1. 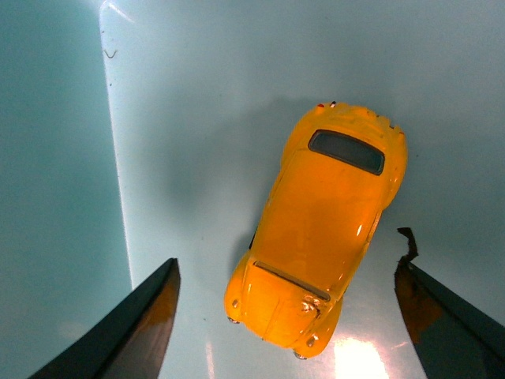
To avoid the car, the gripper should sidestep left.
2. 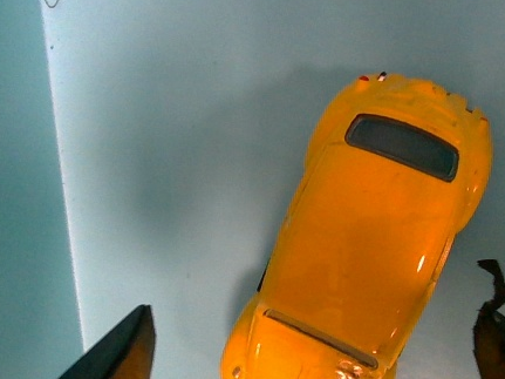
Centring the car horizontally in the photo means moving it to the left.
